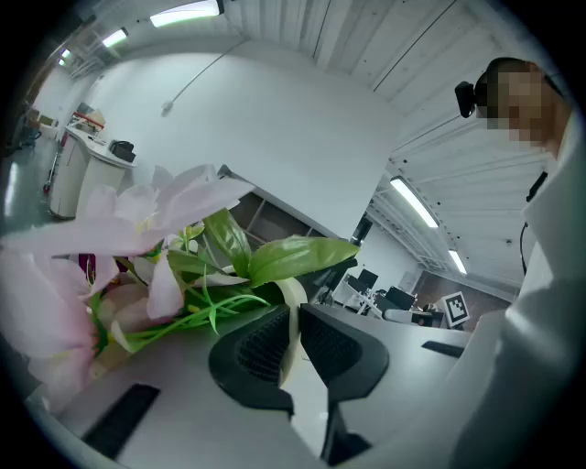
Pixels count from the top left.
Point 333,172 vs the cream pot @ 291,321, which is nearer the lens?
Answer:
the cream pot @ 291,321
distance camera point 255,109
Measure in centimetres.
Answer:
83.6 centimetres
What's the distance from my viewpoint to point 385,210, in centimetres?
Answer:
286.4 centimetres
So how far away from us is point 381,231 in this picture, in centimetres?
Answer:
369.5 centimetres
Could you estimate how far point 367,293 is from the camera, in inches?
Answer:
113.6 inches
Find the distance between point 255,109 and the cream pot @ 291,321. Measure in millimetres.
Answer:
1312 millimetres
